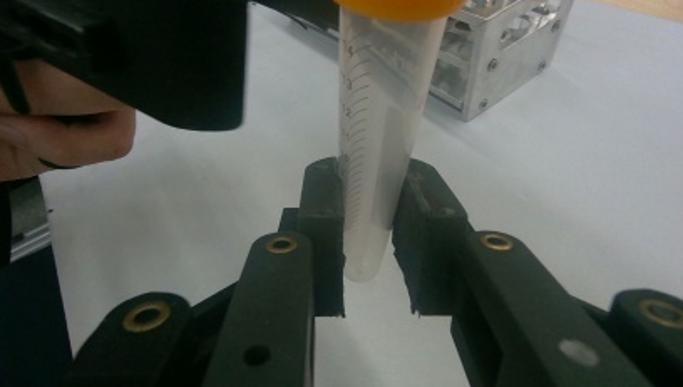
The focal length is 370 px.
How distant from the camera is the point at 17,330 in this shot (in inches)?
8.34

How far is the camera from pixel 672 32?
29.9 cm

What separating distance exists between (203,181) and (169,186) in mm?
24

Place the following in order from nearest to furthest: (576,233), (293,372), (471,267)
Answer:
(293,372)
(471,267)
(576,233)

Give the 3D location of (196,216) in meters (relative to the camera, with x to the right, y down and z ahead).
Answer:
(-0.092, 0.015, 0.231)

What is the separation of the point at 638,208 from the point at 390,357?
0.159 meters

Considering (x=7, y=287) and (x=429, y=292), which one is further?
(x=7, y=287)

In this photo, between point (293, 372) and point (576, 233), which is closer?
point (293, 372)

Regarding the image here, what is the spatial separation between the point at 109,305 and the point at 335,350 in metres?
0.128

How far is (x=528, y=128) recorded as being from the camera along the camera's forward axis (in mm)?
248

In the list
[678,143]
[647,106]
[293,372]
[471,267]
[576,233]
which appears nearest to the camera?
[293,372]

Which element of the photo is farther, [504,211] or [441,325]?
[504,211]

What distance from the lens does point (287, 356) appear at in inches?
1.91

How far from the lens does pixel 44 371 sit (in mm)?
188

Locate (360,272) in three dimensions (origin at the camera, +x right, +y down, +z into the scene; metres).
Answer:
(0.006, 0.024, 0.110)

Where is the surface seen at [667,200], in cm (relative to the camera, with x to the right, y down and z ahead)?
(17.9, 0.4, 19.9)

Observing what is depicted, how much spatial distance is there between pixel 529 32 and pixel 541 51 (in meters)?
0.031

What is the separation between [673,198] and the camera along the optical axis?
0.654ft

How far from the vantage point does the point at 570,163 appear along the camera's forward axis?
22.3 cm

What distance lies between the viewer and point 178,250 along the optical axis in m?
0.216

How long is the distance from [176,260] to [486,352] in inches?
7.51

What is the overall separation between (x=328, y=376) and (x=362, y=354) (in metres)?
0.018

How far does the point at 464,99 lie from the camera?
0.248m
